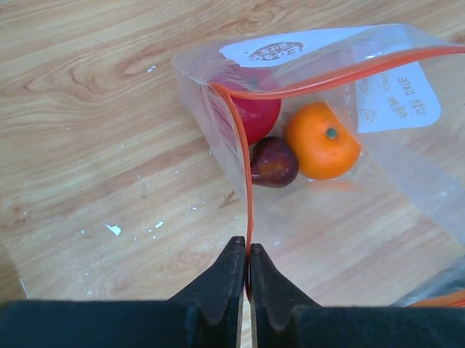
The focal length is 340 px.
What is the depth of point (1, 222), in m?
0.300
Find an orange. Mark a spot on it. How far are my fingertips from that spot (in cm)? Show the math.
Where the fingertips would meet: pixel (246, 247), depth ≈ 14.9 cm
Orange: pixel (324, 147), depth ≈ 32.1 cm
Forward = object depth - fingertip depth = 32.1 - 14.9 = 17.2 cm
Right of the fingertips ≈ 7.3 cm
Down from the fingertips ≈ -7.3 cm
Distance = √(forward² + right² + down²) = √(17.2² + 7.3² + (-7.3)²) = 20.1 cm
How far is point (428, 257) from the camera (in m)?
0.429
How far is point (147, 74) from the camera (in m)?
0.330
